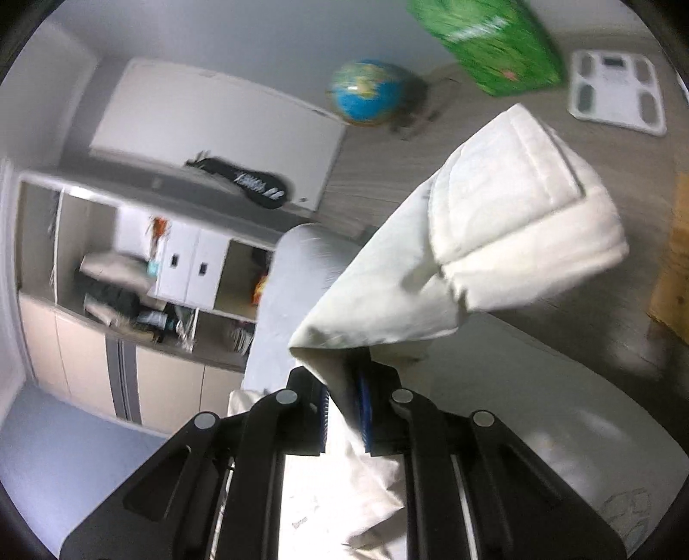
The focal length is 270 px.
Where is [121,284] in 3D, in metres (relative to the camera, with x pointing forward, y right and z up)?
(1.250, -1.414, -0.019)

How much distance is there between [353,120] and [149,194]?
121.1cm

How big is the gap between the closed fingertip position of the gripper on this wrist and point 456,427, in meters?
0.072

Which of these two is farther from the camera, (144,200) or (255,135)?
(255,135)

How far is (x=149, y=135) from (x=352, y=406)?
2163 mm

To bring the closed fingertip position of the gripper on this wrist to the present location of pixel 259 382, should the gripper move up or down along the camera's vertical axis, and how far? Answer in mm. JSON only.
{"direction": "down", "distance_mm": 294}

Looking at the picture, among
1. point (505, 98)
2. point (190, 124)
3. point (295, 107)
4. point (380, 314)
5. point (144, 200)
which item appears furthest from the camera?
point (295, 107)

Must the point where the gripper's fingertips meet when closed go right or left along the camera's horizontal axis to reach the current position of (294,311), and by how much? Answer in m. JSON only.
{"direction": "left", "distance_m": 0.119}

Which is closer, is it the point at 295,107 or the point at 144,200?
the point at 144,200

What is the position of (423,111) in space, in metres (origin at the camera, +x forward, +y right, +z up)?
(0.966, 0.351, 0.751)

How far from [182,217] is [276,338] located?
3.258 ft

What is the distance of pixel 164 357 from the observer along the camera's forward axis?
139.4 centimetres

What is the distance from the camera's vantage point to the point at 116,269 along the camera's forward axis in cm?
130.2

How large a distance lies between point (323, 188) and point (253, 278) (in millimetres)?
859

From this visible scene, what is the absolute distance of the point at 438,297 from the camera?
0.260 ft

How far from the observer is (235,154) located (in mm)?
1601

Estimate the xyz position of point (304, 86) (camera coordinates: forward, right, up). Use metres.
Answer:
(1.405, -0.264, 1.287)

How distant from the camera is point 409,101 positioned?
38.20 inches

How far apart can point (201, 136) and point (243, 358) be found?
1643mm

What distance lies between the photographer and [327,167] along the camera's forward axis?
1869mm

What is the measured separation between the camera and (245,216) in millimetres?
1782

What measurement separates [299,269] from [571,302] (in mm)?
629

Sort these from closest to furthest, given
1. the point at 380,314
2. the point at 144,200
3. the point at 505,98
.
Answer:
1. the point at 380,314
2. the point at 505,98
3. the point at 144,200

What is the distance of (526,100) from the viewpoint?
1.623 feet

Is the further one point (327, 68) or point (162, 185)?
point (162, 185)

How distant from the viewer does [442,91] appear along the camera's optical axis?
2.826ft

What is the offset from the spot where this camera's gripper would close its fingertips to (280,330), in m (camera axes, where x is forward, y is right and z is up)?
(0.559, -0.169, -0.094)
